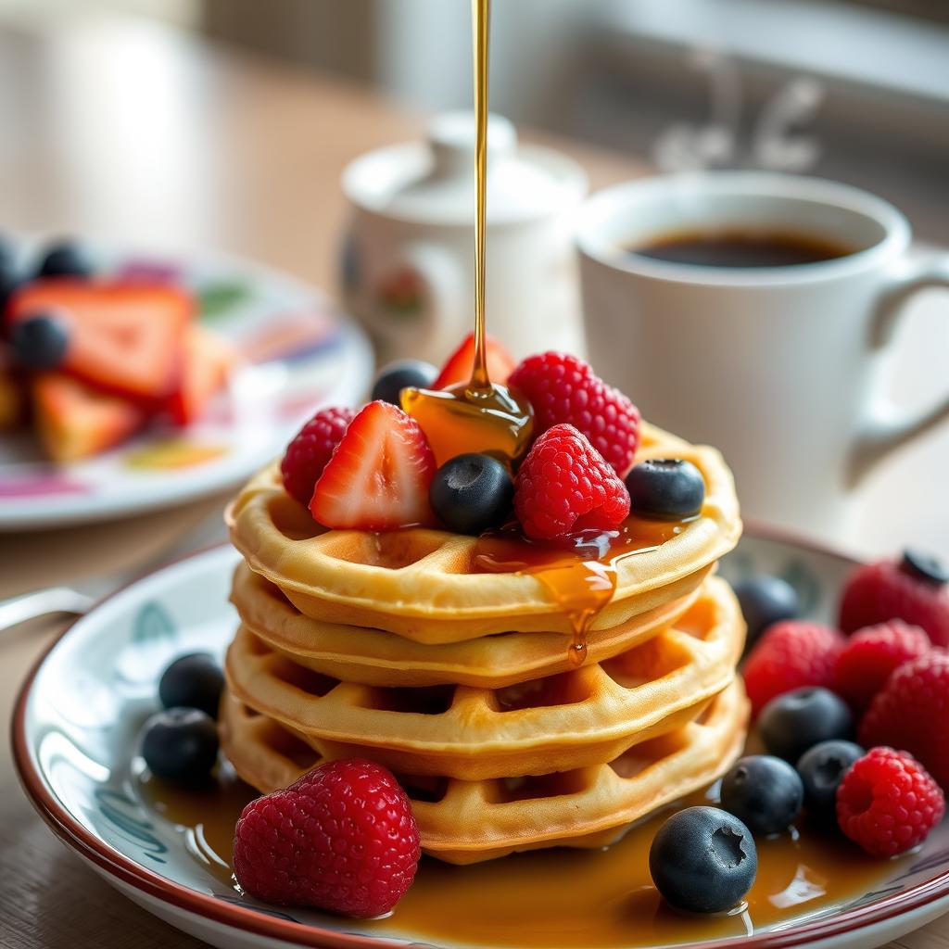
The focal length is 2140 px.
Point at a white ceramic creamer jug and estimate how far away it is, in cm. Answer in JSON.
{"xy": [440, 243], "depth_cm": 60.2}
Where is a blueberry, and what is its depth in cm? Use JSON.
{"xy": [703, 860], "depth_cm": 36.9}
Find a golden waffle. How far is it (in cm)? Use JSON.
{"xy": [521, 800], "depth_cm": 38.6}
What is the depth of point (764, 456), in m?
0.53
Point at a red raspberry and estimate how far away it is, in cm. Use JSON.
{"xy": [330, 841], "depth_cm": 36.4}
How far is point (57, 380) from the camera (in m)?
0.60
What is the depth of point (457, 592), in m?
0.37
